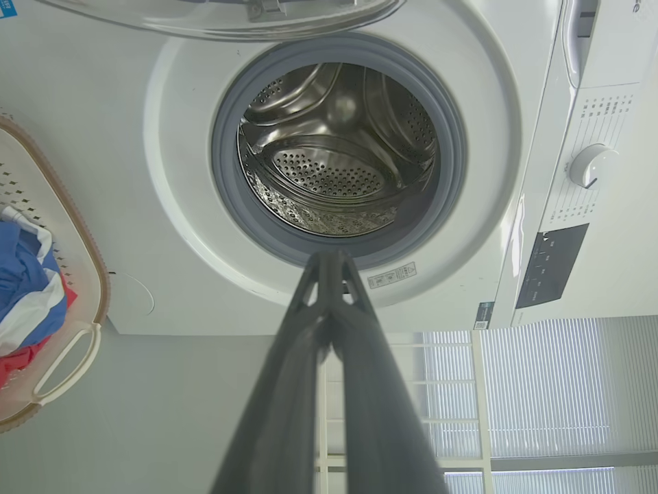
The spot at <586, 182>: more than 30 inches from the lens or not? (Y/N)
N
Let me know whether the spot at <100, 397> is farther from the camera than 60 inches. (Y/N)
N
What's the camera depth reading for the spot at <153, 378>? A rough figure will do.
32 inches
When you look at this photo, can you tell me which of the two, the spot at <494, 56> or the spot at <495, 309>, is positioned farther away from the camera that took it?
the spot at <495, 309>
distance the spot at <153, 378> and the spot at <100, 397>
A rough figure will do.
6 inches
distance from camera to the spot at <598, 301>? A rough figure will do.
23 inches
